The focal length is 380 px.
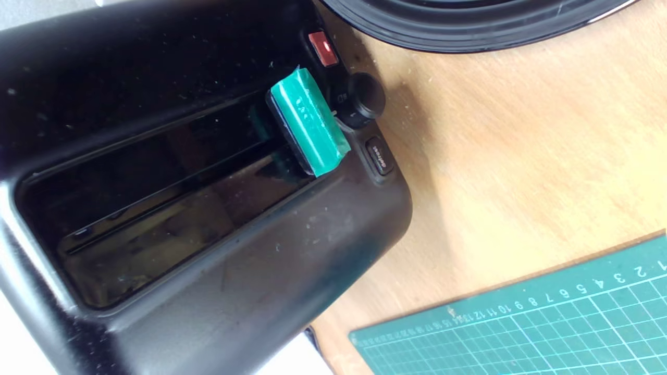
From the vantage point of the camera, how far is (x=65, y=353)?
161 millimetres

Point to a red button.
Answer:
[322,49]

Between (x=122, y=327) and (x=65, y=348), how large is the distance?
0.90 inches

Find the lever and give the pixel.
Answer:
[308, 122]

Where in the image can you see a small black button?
(379,155)

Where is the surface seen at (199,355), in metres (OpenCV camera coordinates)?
(-0.058, 0.076, 0.185)

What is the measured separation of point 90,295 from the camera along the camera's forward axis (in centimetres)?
16.5

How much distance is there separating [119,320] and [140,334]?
0.011 metres

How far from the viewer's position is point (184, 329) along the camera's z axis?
0.595 ft

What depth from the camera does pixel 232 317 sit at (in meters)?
0.195

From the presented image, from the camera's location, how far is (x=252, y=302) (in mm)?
202

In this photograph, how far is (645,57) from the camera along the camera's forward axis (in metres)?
0.185

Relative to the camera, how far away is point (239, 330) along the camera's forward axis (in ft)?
0.647

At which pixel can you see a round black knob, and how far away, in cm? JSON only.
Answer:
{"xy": [361, 99], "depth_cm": 25.3}

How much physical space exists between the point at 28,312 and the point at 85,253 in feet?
0.106

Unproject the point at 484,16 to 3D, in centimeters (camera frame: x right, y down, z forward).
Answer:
(9.0, -10.0, 21.7)

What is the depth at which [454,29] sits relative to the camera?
0.227 meters
